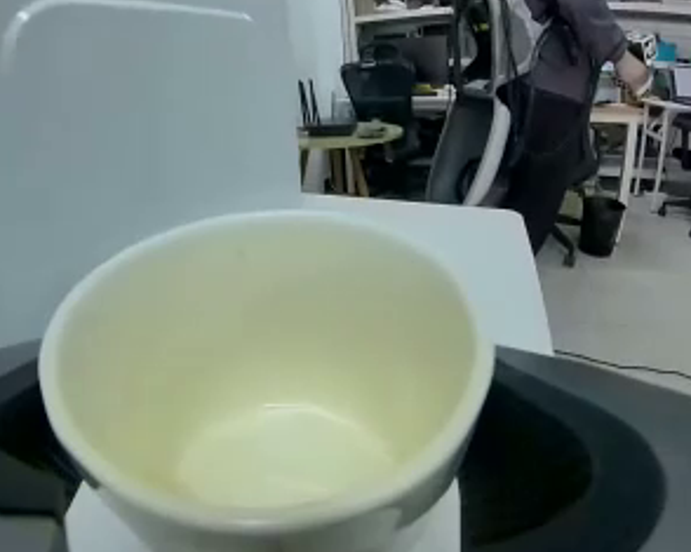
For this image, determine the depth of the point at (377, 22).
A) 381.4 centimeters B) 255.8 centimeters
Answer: B
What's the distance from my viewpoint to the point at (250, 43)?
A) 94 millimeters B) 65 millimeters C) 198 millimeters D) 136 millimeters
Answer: C
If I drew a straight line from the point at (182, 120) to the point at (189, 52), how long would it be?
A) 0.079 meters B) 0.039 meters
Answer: B
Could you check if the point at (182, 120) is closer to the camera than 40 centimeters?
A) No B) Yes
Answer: B
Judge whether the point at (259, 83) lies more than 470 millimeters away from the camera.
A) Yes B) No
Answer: B
